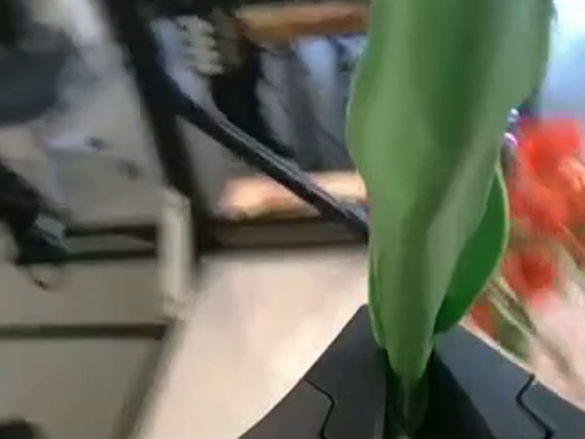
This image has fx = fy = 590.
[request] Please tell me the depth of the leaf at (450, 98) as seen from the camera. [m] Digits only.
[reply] 0.07
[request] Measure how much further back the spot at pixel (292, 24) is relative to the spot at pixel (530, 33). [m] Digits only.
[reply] 1.51
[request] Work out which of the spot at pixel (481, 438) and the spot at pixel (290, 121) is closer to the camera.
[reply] spot at pixel (481, 438)
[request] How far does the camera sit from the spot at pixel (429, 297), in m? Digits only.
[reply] 0.08
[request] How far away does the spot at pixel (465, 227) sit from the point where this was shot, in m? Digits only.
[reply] 0.08
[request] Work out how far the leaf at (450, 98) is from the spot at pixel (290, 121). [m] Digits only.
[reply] 1.86
